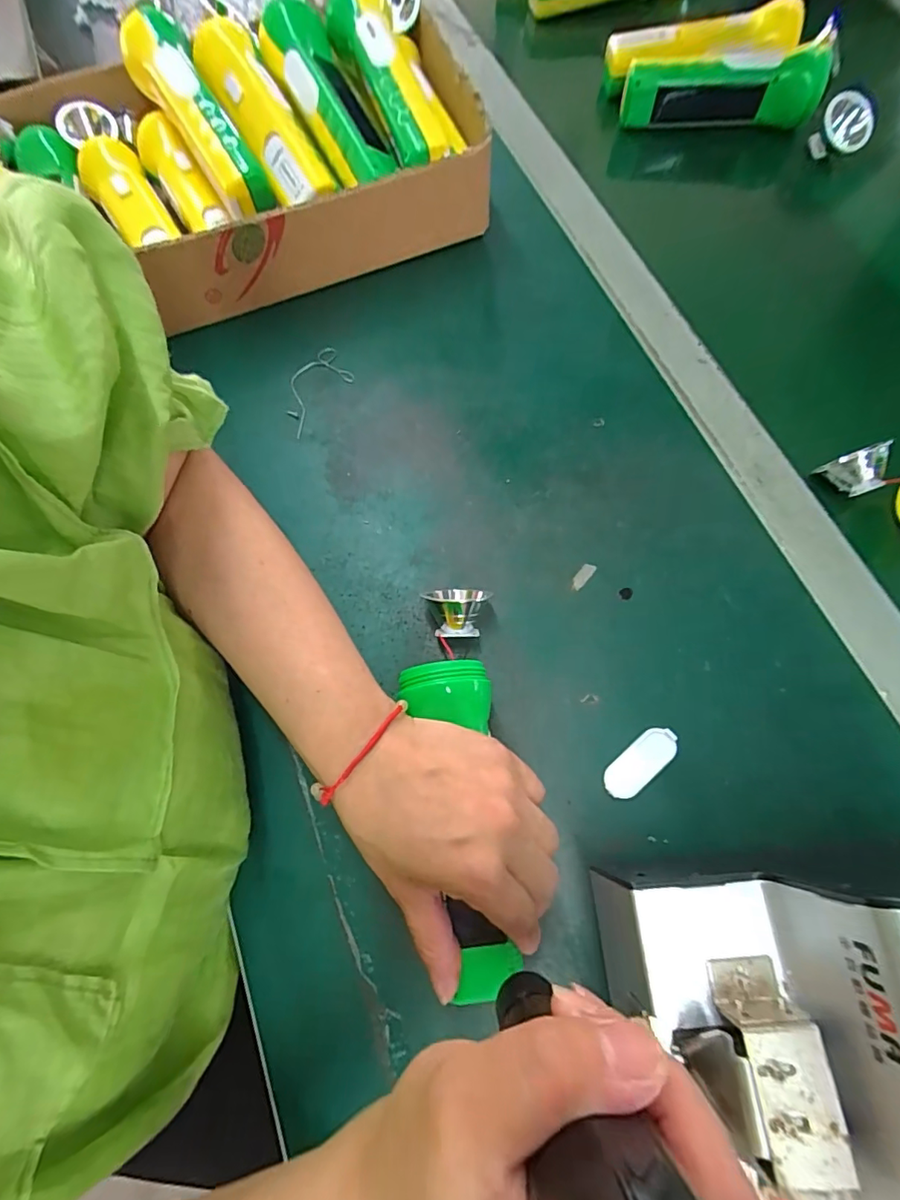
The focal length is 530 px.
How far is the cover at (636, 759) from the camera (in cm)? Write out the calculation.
Edge pixels: (608, 794), (673, 731)
Physical size ~ 5.3 cm
Apparent size = sqrt((673 - 608)**2 + (794 - 731)**2) = 91 px
Depth = focal length * physical size / apparent size = 530 * 5.3 / 91 = 30.9 cm
